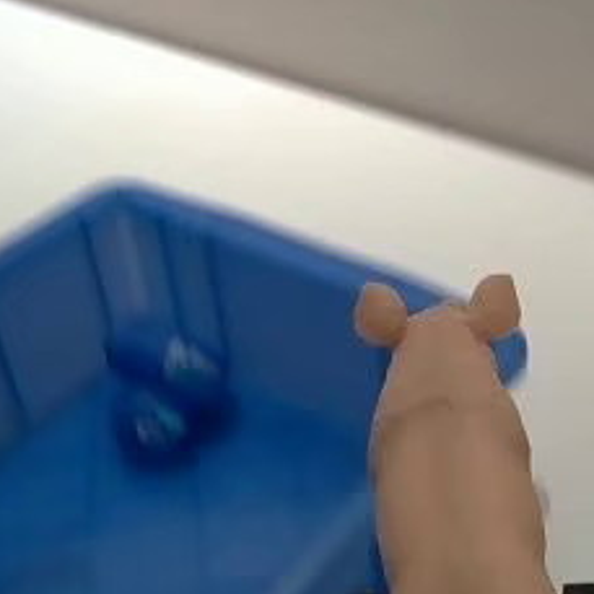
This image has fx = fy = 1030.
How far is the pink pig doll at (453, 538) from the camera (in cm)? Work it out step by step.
Actual size ≈ 2.7 cm
Endpoints: (380, 544), (543, 531)
Size in pixels = √((543 - 380)² + (544 - 531)²) = 164 px
Depth = focal length × actual size / size in pixels = 1030 × 2.7 / 164 = 17.0 cm
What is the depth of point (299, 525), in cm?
34.7
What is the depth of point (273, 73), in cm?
62.0
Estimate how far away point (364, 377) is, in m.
0.358
